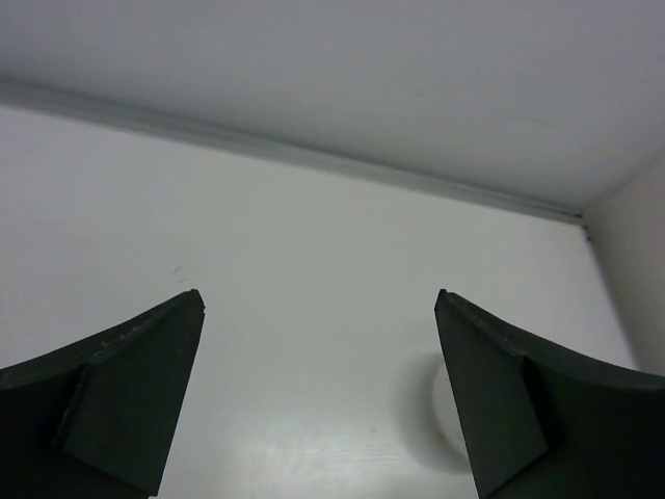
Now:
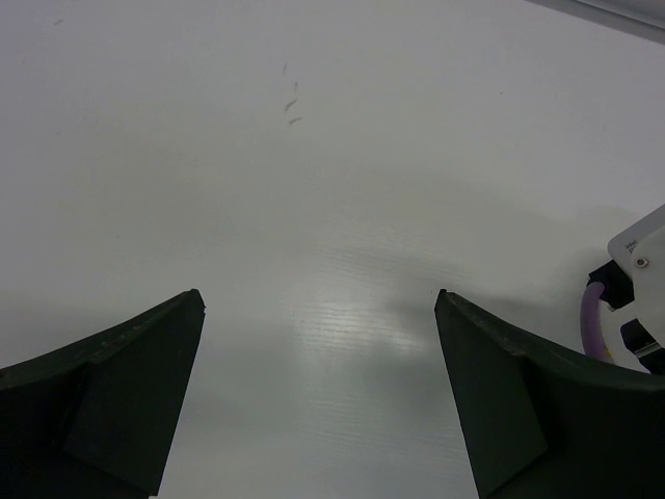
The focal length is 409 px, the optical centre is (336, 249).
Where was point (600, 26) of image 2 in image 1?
[403, 193]
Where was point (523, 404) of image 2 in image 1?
on the gripper
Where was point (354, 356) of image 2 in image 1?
[228, 476]
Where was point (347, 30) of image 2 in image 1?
[215, 215]
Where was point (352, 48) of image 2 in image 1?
[219, 227]
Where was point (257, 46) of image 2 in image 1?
[142, 233]
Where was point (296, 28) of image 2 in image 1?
[174, 217]
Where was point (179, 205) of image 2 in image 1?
hidden
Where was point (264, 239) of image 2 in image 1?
hidden
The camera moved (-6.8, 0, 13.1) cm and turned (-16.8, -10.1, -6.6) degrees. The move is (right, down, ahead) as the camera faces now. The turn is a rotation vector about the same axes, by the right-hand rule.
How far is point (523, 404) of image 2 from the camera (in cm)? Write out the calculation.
Match in image 1: it moves with the camera, so can't triangulate
Depth by eye ≈ 8.3 cm
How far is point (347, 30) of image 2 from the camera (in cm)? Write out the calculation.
Match in image 1: (215, 215)
Lens distortion: small
Without the rotation = (215, 215) rotated by (16.8, 10.1, 6.6) degrees = (297, 81)
Shift in y = 81 - 30 = 51 px
Pixels from centre = 81 - 249 = -168 px
Depth = (focal length · move down - pixels from centre · move ahead) / shift = (409 · 0 - (-168) · 13.1) / 51 = (0 - (-2200.8)) / 51 = 2200.8 / 51 = 43.2 cm
